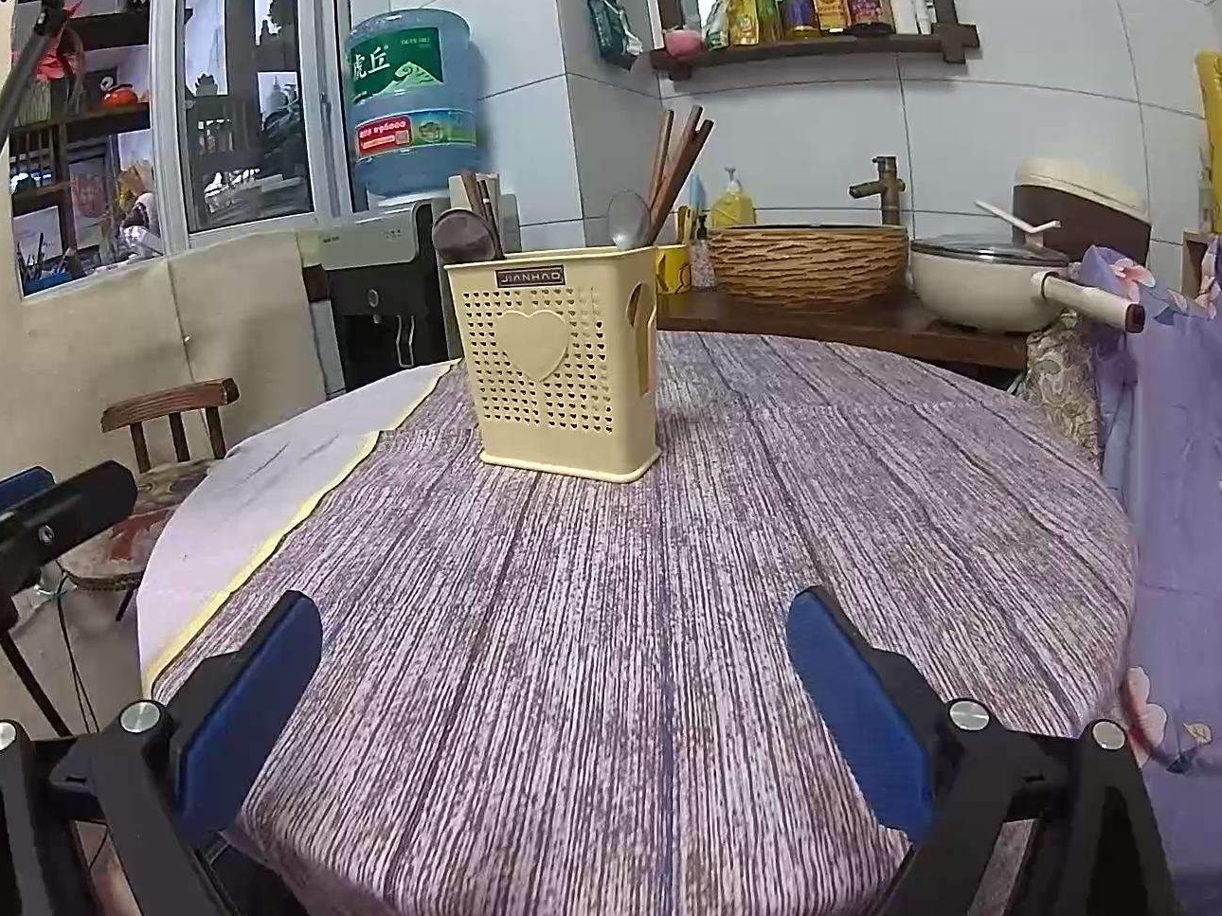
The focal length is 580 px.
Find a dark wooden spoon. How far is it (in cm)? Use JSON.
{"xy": [463, 234], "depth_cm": 38.6}
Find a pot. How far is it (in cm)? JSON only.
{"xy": [987, 281], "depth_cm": 62.3}
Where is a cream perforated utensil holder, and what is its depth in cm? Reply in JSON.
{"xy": [563, 362], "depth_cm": 38.5}
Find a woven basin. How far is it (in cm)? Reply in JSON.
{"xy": [807, 262], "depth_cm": 82.2}
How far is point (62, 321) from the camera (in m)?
0.724
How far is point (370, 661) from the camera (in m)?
0.243
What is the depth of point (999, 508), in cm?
28.3
